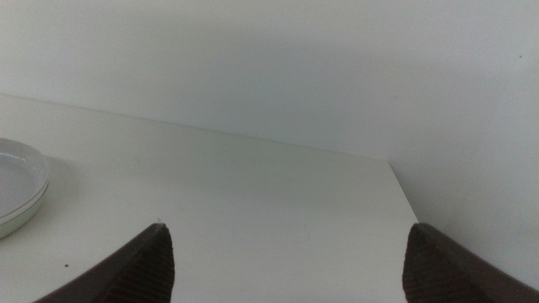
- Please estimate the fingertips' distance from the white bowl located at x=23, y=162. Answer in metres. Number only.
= 0.444
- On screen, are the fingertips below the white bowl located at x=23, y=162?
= yes
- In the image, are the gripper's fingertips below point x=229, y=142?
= yes
